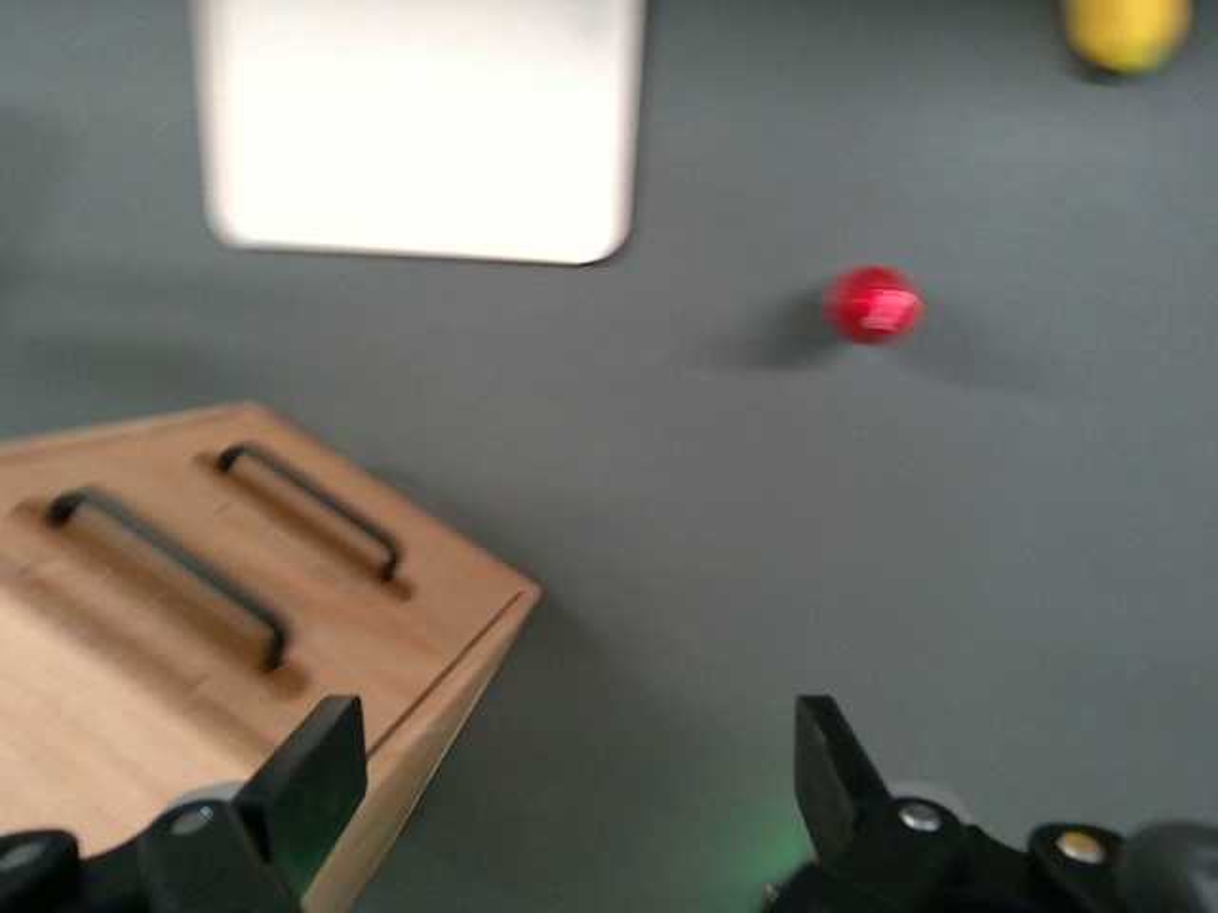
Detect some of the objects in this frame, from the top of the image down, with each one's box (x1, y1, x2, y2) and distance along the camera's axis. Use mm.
- white tray: [192, 0, 645, 264]; 606 mm
- red ball: [826, 266, 923, 344]; 438 mm
- wooden drawer box: [0, 405, 539, 911]; 446 mm

